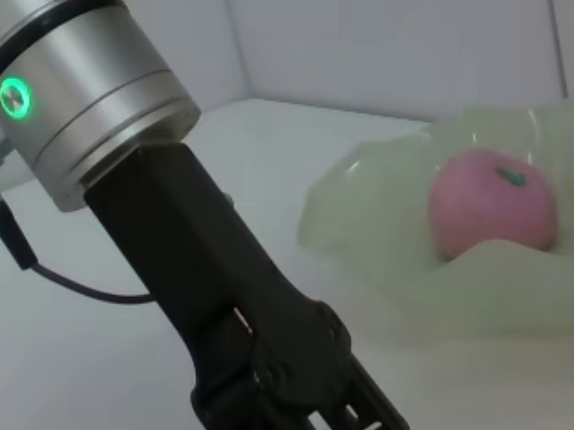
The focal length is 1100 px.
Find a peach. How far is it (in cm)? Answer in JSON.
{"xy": [494, 205], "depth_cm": 54.6}
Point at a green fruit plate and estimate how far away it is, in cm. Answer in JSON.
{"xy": [388, 244], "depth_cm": 58.5}
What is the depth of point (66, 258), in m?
0.762
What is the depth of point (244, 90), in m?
1.079
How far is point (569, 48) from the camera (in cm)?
69.2
